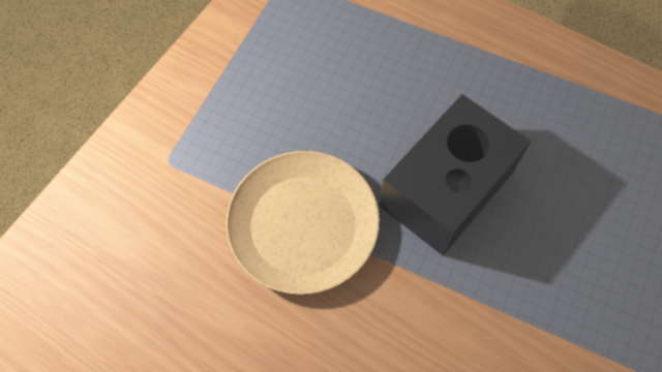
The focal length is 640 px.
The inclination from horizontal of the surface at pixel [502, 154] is 0°.
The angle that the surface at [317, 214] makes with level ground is 0°.
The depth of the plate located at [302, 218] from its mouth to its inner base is 0.7 inches.
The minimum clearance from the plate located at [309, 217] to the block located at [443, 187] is 0.2 inches.
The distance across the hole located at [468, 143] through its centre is 1.8 inches.
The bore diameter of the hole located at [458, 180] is 1.1 inches.
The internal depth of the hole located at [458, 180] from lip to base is 0.4 inches.
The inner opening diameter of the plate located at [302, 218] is 6.7 inches.
